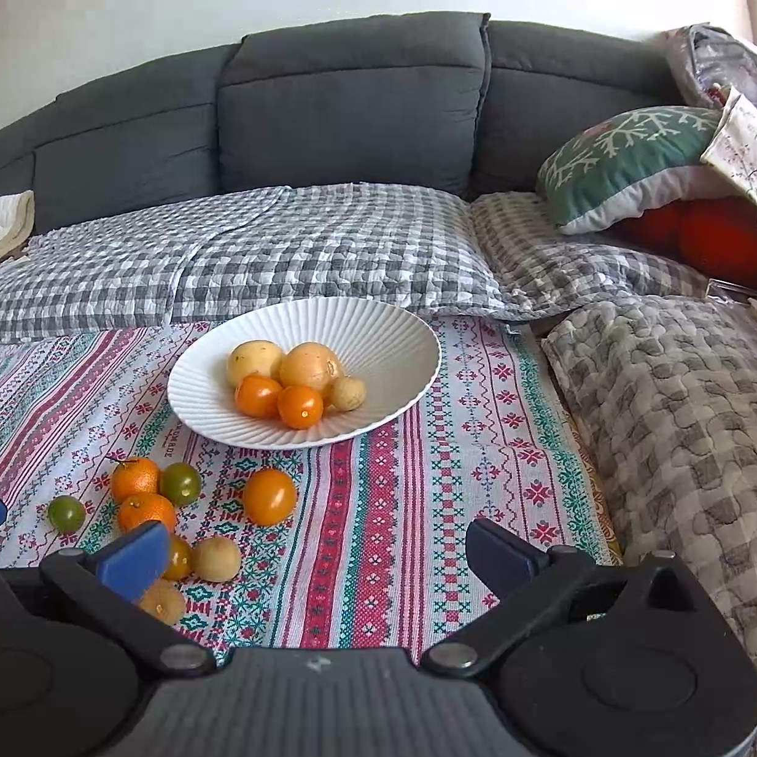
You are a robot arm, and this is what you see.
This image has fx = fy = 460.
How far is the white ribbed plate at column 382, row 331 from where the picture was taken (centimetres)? 38.9 centimeters
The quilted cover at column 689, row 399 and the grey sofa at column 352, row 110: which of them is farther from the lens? The grey sofa
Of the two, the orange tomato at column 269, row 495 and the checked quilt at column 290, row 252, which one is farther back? The checked quilt
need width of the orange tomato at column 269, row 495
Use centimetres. 3.4 centimeters
